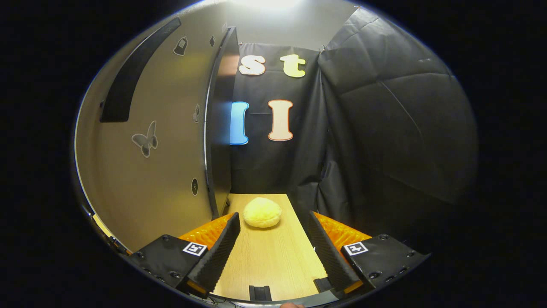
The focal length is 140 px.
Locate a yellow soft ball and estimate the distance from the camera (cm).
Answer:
[262, 212], 51.6 cm

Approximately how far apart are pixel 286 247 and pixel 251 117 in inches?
30.42

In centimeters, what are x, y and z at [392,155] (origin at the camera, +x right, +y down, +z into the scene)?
(39.1, -0.5, 33.0)

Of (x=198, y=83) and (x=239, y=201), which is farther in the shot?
(x=239, y=201)

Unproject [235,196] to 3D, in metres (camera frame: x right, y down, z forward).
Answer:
(-0.245, 0.274, 0.793)

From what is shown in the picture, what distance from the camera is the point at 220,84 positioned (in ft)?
1.17

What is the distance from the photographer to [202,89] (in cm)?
26.5

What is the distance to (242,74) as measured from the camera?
709 millimetres

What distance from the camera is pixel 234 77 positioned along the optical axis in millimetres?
568

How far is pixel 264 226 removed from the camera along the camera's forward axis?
0.51 metres

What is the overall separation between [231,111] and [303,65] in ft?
2.24

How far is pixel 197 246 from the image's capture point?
0.06 metres

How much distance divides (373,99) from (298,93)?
0.55 meters

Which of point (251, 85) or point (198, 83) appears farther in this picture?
point (251, 85)

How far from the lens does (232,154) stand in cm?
78.9

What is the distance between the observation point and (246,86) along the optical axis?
73.4 centimetres

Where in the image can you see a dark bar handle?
(128, 77)

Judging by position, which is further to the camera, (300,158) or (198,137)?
(300,158)

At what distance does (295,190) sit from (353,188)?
0.44 meters
